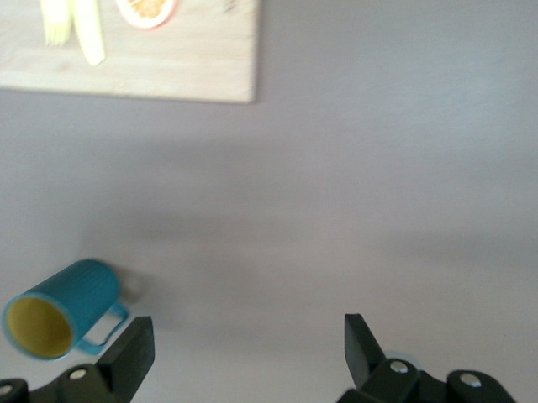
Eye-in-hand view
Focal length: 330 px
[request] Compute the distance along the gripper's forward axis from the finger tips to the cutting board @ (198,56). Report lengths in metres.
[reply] 0.206 m more.
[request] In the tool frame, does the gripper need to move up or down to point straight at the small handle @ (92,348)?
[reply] In gripper coordinates, the vertical direction toward the small handle @ (92,348) is down.
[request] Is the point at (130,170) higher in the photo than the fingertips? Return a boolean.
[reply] True.
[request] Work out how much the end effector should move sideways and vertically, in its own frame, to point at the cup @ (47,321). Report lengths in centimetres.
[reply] In the tool frame, pointing the fingers straight at the cup @ (47,321) calls for a shift of 24.4 cm left and 9.9 cm down.
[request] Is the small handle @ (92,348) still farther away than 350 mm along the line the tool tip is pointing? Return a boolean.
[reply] false
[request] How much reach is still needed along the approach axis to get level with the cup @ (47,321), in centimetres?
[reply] Roughly 19.7 cm ahead of the tips.
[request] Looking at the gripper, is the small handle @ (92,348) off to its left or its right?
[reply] The small handle @ (92,348)? left.
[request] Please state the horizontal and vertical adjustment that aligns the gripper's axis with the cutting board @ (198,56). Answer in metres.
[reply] To center the cutting board @ (198,56) on the tool axis, the gripper moves 0.064 m left and 0.193 m up.
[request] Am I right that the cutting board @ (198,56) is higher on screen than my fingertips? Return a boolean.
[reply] True.
